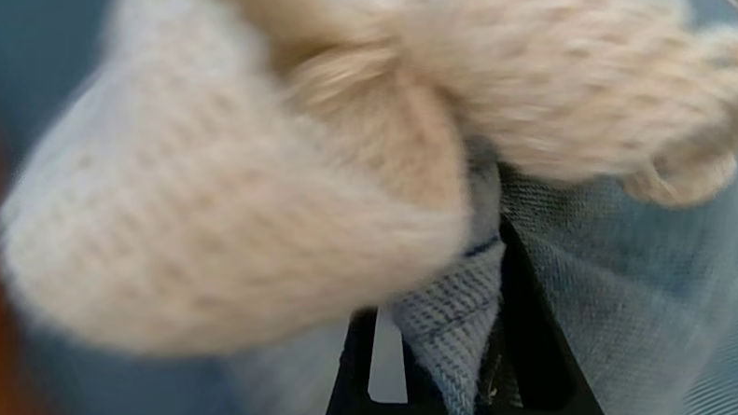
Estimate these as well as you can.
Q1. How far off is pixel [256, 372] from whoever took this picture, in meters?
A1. 0.240 meters

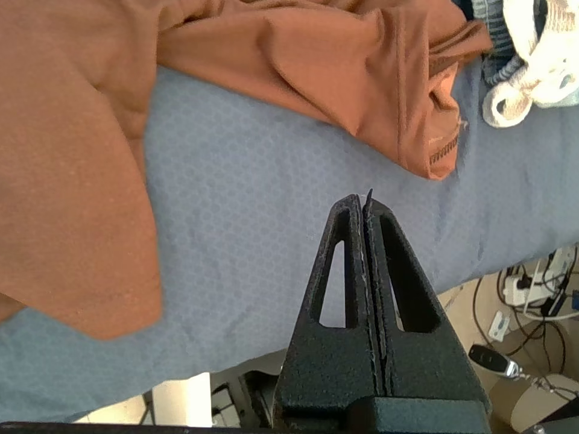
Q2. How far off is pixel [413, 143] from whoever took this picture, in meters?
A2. 0.265 meters

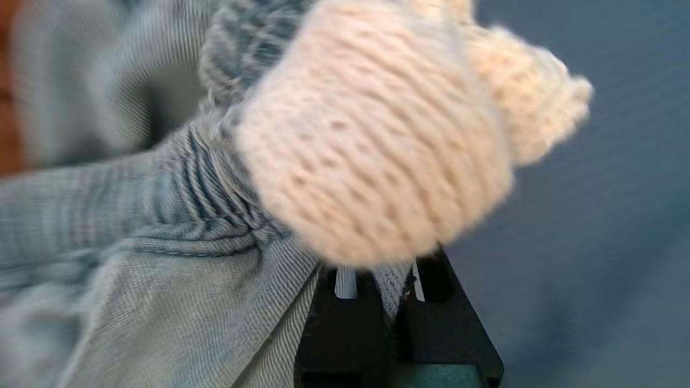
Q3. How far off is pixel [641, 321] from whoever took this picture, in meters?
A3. 0.139 meters

